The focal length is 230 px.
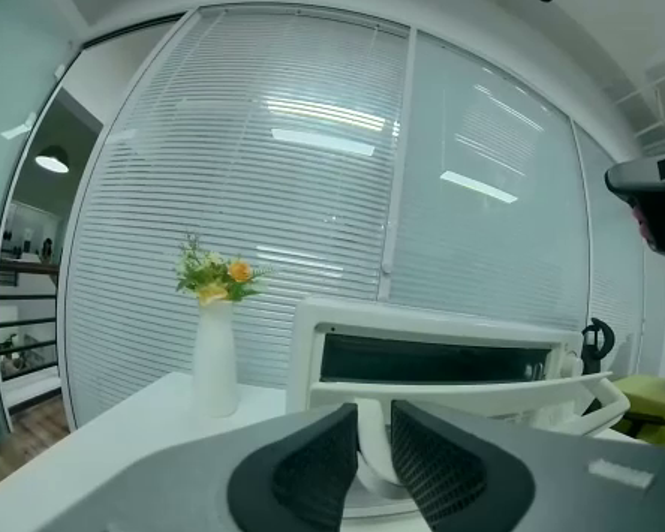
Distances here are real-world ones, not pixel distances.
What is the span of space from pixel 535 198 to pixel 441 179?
0.480m

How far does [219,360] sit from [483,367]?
17.76 inches

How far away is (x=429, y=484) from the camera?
6.0 cm

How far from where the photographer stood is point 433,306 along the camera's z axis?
2.067 ft

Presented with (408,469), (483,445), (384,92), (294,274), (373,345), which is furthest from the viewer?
(384,92)

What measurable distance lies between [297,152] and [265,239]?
0.285 m

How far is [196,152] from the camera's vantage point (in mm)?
655

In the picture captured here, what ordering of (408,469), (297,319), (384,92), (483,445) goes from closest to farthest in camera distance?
(483,445) → (408,469) → (297,319) → (384,92)

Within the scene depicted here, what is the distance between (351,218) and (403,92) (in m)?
0.555

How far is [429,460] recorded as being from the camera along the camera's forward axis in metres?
0.063

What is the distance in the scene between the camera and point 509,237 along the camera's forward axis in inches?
26.76

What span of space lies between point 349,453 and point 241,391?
1.762 ft

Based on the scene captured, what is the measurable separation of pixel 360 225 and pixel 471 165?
48.5 centimetres

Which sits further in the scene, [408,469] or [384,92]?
[384,92]

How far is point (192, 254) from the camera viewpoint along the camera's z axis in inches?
15.50

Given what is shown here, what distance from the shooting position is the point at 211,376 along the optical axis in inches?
15.33

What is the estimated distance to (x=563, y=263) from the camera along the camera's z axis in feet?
2.271

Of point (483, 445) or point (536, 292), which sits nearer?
point (483, 445)

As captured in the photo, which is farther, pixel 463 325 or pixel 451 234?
pixel 451 234

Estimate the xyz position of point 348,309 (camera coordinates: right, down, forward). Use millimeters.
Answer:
(13, 37, 188)

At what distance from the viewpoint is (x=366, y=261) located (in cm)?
64.3

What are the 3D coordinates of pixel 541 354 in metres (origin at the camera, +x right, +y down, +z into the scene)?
(0.291, 0.118, 0.220)

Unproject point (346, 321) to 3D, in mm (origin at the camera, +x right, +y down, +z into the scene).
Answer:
(12, 47, 188)
